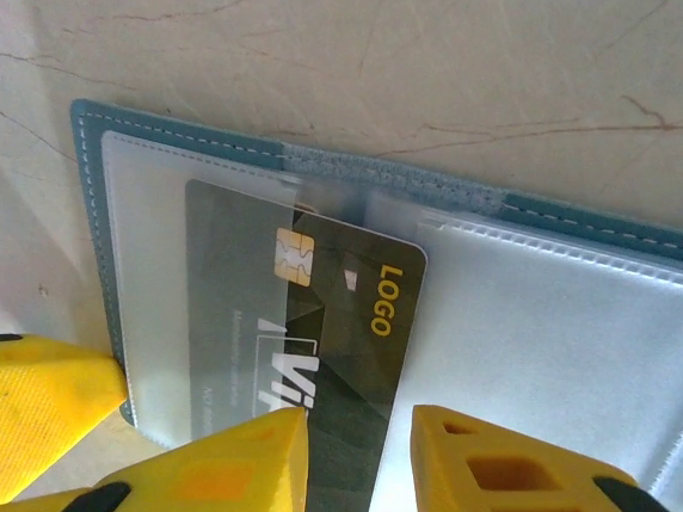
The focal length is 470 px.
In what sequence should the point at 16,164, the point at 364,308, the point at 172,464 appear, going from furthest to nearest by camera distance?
the point at 16,164 > the point at 364,308 > the point at 172,464

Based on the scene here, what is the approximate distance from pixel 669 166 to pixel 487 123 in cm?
2.9

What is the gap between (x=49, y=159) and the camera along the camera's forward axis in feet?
0.43

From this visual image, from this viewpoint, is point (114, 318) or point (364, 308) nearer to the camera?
point (364, 308)

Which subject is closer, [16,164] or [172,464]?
[172,464]

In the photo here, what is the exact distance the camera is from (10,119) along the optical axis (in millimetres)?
132

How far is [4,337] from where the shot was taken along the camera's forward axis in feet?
0.48

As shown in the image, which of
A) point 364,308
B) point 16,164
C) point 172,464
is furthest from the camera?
point 16,164

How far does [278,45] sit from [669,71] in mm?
67

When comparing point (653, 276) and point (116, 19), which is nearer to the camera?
point (653, 276)

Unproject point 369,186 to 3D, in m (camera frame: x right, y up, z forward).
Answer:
(0.005, 0.012, 0.085)

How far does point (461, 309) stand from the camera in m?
0.08

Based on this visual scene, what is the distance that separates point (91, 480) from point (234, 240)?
152mm

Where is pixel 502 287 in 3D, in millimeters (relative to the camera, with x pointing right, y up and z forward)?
(28, -5, 80)

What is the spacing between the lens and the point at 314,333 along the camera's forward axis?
0.325ft

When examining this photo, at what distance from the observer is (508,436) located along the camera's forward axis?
0.244ft

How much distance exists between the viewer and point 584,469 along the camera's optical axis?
0.210ft

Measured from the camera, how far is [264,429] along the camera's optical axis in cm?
8.1

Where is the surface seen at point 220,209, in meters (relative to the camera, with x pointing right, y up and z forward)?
(-0.025, 0.010, 0.099)

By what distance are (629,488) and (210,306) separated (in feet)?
0.28

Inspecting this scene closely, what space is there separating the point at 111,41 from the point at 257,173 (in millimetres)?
52

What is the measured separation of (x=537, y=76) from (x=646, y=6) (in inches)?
0.65

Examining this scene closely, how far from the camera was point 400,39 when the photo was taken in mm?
82
